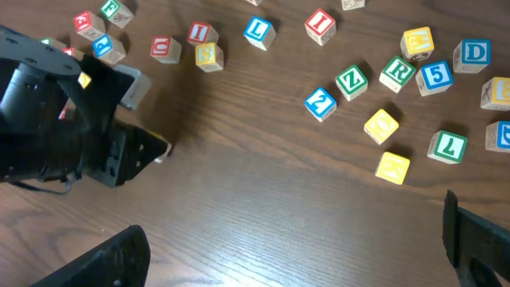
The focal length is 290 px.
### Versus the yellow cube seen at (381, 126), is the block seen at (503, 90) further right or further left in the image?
right

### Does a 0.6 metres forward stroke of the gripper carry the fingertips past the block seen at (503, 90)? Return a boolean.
true

